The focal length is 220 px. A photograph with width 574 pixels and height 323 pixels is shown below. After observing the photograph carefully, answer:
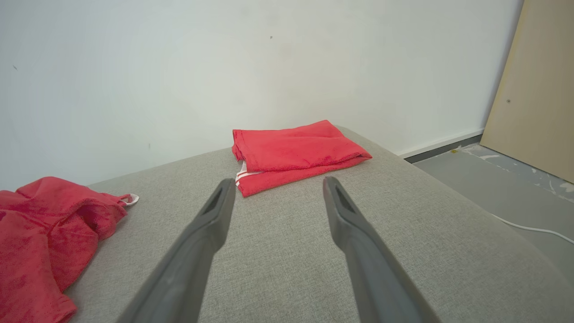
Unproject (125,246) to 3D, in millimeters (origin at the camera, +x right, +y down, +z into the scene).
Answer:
(-198, 81, 259)

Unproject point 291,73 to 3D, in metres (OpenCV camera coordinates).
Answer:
(0.007, -0.296, 0.613)

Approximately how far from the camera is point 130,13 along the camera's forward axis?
0.454 metres

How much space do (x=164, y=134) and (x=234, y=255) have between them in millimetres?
494

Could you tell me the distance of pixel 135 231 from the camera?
277 mm

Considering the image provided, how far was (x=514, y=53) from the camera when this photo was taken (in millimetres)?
746

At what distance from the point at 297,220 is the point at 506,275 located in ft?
0.681

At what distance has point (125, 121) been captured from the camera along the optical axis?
54.6 centimetres

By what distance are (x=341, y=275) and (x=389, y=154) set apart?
0.887 feet

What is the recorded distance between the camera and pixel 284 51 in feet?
1.909

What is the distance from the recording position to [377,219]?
10.18 inches

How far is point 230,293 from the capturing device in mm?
205

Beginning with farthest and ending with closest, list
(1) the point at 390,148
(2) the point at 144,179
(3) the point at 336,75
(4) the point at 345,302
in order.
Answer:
(1) the point at 390,148, (3) the point at 336,75, (2) the point at 144,179, (4) the point at 345,302

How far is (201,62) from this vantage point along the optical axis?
0.537 meters

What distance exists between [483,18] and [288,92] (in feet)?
2.398

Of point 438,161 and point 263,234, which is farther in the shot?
point 438,161

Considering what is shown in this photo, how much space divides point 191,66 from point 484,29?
38.40 inches

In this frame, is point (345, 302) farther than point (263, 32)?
No

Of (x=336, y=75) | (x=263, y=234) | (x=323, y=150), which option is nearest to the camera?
(x=263, y=234)

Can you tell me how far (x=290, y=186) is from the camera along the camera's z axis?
321 mm

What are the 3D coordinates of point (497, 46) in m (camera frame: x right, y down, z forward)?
(0.781, -0.493, 0.773)

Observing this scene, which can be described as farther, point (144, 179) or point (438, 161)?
point (438, 161)

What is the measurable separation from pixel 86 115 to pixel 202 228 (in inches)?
25.90
